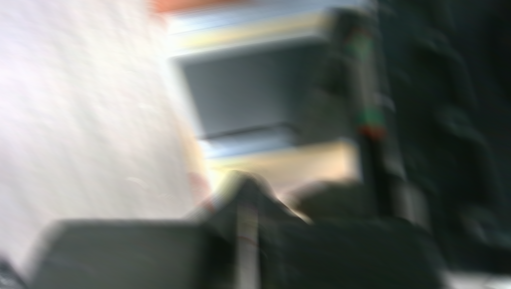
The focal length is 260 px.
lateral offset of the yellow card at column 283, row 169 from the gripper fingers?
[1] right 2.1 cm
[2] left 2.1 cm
1
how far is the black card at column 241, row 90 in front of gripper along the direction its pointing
1.9 cm
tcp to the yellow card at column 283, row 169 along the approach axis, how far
0.5 cm
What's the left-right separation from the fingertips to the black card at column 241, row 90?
Left 0.2 cm
